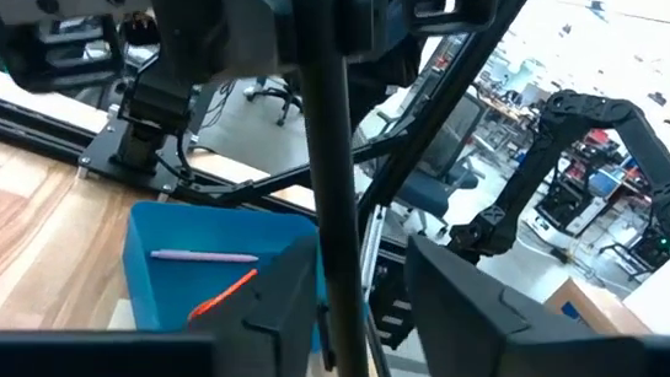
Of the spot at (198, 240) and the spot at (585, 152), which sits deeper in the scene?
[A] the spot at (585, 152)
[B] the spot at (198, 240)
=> [A] the spot at (585, 152)
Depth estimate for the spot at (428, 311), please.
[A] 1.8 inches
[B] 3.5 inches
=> [B] 3.5 inches
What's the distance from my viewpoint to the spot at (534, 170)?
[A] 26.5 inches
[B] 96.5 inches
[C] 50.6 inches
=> [A] 26.5 inches
